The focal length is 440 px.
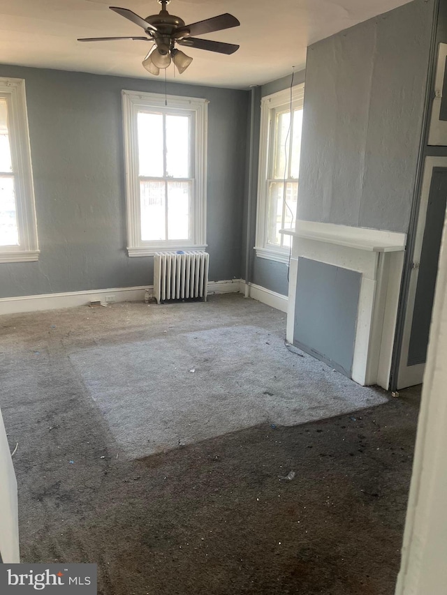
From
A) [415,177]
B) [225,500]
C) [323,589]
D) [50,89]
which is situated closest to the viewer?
[323,589]

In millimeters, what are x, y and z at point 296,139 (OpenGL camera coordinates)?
(789, 1714, -4715)

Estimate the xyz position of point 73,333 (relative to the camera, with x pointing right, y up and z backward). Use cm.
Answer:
(-148, -36, -431)

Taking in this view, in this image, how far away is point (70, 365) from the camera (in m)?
3.57

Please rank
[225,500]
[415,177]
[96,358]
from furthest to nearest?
[96,358], [415,177], [225,500]

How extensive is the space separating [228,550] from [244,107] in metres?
5.10

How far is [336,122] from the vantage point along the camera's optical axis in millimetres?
3424

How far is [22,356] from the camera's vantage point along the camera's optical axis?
12.2 feet

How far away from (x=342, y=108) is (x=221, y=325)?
2369 millimetres

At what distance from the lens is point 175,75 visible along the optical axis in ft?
15.9

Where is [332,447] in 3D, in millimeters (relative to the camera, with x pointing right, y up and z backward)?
(624, -863, -2506)

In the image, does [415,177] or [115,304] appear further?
[115,304]

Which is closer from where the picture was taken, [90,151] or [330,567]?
[330,567]

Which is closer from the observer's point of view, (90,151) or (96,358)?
(96,358)

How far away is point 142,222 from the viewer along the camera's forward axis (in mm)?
5355

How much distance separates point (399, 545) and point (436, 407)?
1.74m

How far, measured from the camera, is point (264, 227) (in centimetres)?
542

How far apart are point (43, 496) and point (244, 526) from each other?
3.17 feet

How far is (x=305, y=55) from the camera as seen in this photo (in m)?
3.99

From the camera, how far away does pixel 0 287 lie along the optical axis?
4.82 m

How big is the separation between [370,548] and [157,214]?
14.5ft

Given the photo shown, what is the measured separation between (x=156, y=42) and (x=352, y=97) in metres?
1.47

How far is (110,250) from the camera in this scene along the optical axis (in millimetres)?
5266
